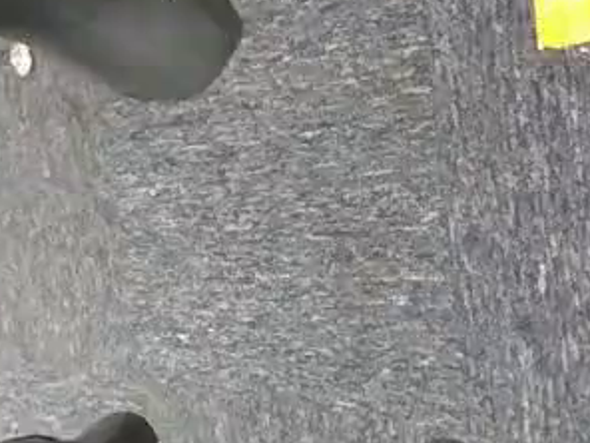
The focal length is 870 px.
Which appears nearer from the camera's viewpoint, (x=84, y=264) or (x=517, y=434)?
(x=517, y=434)

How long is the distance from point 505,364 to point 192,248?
39.0 centimetres

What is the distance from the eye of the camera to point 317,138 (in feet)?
2.634

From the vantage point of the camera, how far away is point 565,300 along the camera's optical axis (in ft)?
2.152

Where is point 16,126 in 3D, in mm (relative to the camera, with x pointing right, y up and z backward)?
(-386, 131, -1179)

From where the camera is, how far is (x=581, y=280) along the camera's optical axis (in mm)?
645

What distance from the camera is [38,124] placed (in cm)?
113.3

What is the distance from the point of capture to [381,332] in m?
0.787

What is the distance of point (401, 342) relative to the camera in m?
0.771

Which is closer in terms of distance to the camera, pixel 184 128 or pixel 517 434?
pixel 517 434

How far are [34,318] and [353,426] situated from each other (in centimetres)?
59.6

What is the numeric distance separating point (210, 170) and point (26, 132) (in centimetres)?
37.4

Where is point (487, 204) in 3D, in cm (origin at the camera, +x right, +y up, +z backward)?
(15.0, 1.3, -69.0)

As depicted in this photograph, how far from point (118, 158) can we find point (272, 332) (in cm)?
29.8

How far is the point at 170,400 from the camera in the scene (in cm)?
103.1

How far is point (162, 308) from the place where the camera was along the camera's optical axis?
1.013m

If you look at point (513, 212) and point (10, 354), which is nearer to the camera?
point (513, 212)

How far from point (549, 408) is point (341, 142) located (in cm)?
28.6

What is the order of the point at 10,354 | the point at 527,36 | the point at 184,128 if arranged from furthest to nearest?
the point at 10,354 → the point at 184,128 → the point at 527,36

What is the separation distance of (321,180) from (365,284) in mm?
104

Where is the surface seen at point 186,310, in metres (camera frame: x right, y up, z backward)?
(-0.126, -0.102, -0.982)

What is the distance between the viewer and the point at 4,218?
1.240m

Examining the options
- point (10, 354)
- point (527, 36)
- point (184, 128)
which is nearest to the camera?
point (527, 36)
